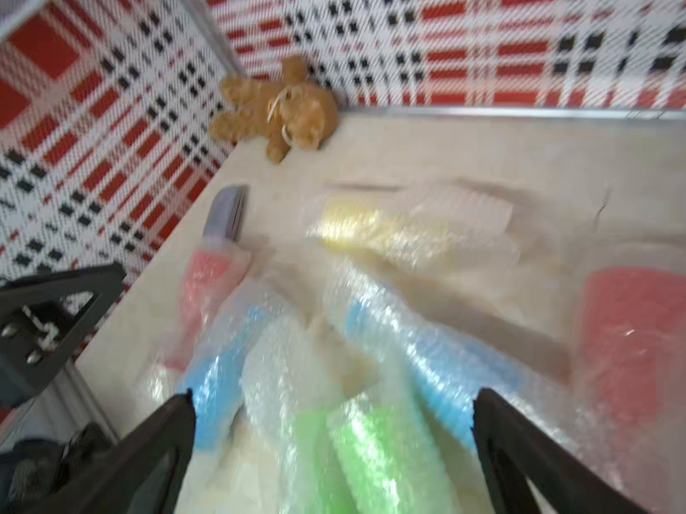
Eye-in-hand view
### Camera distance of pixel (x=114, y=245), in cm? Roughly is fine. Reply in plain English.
That's 63cm.

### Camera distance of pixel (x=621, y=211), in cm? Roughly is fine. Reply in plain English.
That's 37cm.

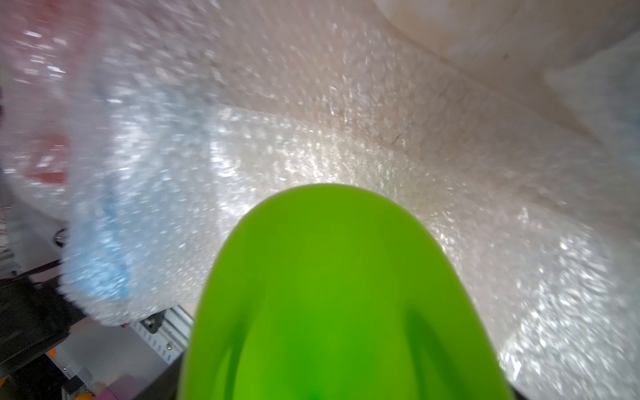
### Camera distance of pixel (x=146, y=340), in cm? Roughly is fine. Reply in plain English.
That's 36cm.

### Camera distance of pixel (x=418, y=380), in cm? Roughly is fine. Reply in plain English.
That's 8cm.

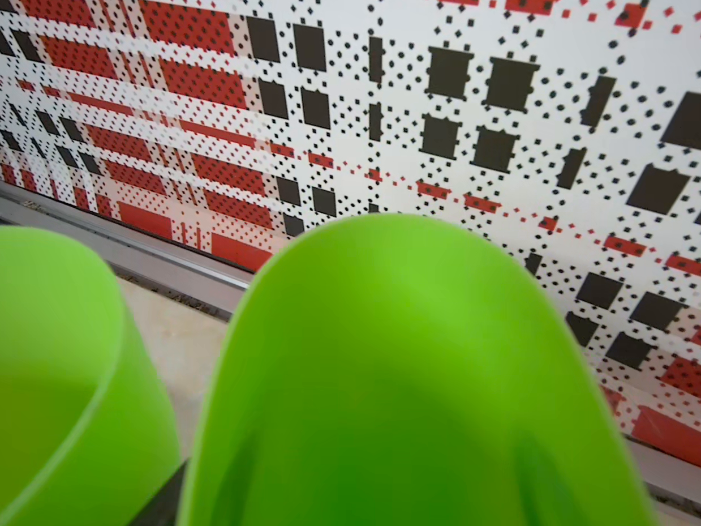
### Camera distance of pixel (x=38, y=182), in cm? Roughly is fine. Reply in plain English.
That's 44cm.

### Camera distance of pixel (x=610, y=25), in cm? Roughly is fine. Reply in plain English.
That's 14cm.

